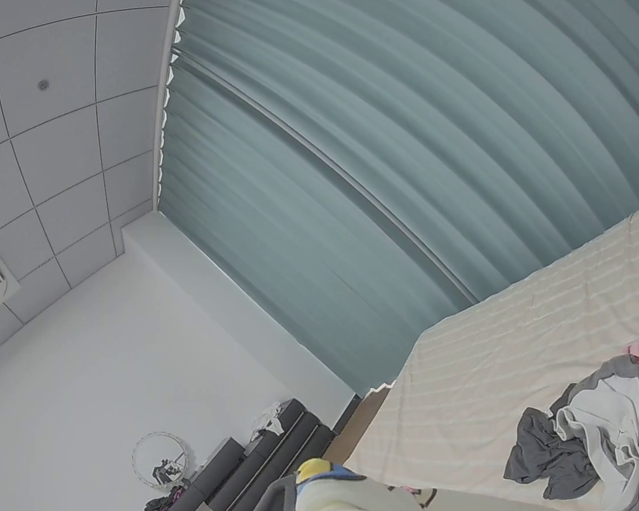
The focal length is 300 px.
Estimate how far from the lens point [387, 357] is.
2.25 m
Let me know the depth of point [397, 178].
1.55 m
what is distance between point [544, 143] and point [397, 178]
0.71 m
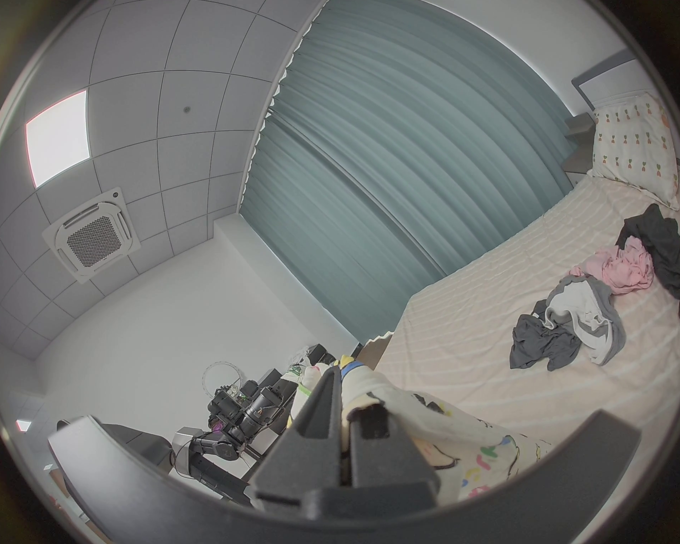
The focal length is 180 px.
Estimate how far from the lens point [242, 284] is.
2.54 m
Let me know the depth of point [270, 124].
1.67 m
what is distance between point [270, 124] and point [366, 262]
1.92 m
